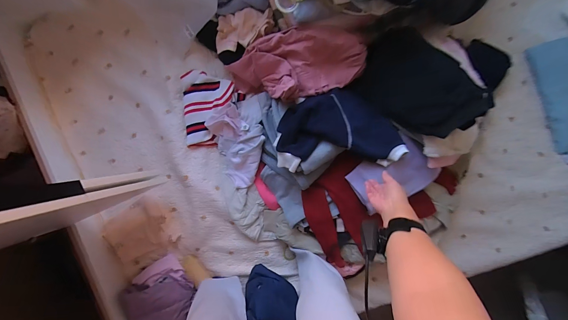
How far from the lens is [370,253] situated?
42.7 cm

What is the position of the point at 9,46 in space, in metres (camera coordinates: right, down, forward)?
(-0.947, -0.391, 0.881)

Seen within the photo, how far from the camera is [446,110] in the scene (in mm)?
630

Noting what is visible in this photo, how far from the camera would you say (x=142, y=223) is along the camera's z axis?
94.8 cm

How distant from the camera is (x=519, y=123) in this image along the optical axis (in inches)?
35.68

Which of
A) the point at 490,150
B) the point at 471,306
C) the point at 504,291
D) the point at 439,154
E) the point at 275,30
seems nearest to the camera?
the point at 471,306

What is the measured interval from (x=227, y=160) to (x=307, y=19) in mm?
526

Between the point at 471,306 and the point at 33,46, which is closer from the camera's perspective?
the point at 471,306

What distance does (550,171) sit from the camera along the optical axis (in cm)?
89.0

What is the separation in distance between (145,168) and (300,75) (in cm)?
66.4

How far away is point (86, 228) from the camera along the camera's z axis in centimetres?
89.0

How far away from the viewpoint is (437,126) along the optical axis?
65.0 centimetres

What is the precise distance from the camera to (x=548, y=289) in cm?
111.5

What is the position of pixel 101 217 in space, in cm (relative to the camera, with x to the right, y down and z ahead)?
(-66.9, 21.0, 93.9)

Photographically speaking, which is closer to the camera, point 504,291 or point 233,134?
point 233,134

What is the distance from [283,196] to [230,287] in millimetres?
381

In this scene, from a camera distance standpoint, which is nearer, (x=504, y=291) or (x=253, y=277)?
(x=253, y=277)

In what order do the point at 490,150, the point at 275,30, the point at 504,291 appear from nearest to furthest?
the point at 275,30, the point at 490,150, the point at 504,291

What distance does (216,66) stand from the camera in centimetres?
94.5

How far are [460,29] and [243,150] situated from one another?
885mm

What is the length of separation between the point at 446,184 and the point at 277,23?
2.465 ft

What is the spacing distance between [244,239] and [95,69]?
843mm

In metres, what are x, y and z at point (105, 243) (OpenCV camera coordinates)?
(-0.655, 0.307, 0.937)
